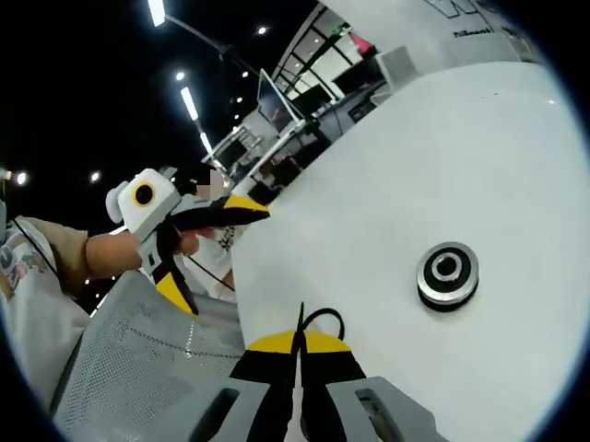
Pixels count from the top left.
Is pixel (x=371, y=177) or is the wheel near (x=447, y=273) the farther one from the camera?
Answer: pixel (x=371, y=177)
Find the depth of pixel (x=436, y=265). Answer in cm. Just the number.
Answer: 9.5
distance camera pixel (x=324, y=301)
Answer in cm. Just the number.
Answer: 16.7
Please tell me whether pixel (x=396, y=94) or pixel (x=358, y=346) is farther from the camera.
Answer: pixel (x=396, y=94)
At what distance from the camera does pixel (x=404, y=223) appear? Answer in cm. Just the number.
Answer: 16.3
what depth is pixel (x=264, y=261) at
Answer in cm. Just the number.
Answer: 31.2
